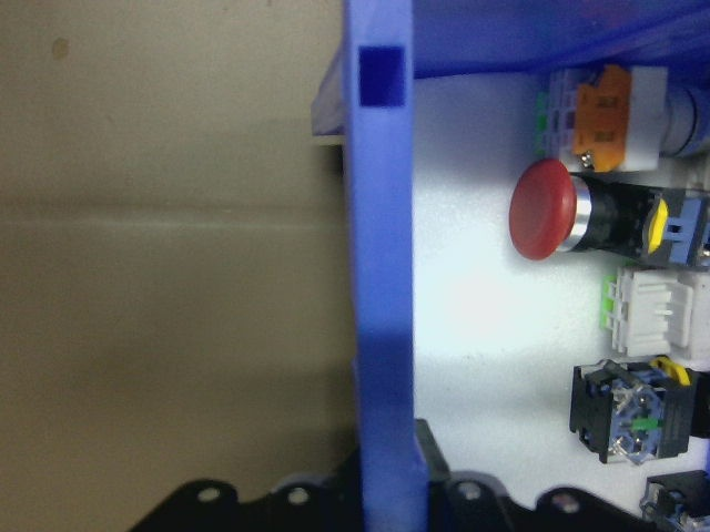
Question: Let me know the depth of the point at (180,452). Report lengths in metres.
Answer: Its depth is about 0.250 m.

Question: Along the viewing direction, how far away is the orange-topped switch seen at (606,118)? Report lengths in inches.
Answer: Looks like 7.3 in.

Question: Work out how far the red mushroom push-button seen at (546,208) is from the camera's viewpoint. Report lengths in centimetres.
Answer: Maybe 19.1 cm.

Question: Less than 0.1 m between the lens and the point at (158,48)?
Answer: No.

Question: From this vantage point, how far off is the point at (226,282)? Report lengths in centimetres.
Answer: The depth is 23.6 cm.

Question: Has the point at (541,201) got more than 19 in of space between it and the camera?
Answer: No.

